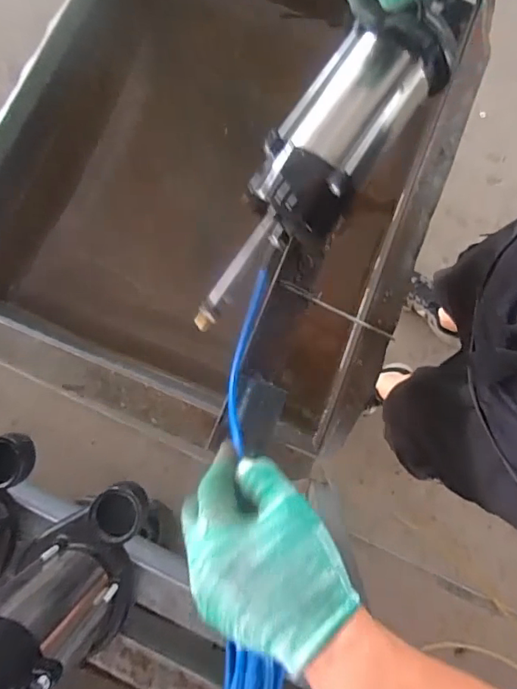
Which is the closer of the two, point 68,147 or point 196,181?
point 68,147

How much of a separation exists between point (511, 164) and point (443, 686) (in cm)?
140.6

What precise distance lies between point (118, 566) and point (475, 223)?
1237 mm

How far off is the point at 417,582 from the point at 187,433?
0.953 metres

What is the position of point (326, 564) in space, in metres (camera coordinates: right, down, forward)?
(0.044, 0.134, 0.325)

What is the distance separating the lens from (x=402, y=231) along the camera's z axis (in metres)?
0.569

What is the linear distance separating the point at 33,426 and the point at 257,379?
1022 mm

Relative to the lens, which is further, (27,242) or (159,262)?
(159,262)

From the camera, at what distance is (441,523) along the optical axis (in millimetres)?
1314

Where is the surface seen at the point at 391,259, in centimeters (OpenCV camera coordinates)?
(16.8, -11.0, 56.9)

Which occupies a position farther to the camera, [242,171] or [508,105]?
[508,105]

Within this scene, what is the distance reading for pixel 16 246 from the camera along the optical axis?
72.7 cm

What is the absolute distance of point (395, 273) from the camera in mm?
567

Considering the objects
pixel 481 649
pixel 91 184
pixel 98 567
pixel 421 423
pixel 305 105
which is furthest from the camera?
pixel 481 649

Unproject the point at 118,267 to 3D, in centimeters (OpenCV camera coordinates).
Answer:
(-23.8, -14.0, 80.6)

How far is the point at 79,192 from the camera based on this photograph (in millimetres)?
745

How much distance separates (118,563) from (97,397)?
0.177 metres

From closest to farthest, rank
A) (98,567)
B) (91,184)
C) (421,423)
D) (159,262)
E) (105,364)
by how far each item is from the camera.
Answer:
(98,567)
(105,364)
(421,423)
(91,184)
(159,262)

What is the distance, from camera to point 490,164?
4.282 ft

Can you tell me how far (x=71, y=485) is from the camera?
1338 mm

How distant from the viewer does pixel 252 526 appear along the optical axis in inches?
12.95

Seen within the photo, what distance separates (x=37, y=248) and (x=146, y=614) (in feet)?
1.718

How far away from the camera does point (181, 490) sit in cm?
136.2
